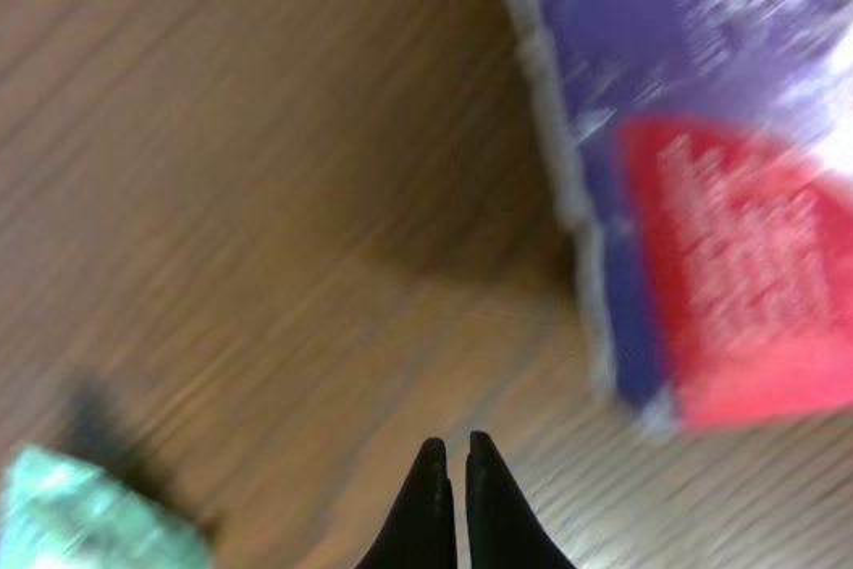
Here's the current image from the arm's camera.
(1) Check whether the mint-green packet lies right of the TCP.
[A] No
[B] Yes
Solution: [A] No
(2) Gripper vs the mint-green packet in the camera picture: move up or move down to point straight at it?
[A] up
[B] down
Solution: [B] down
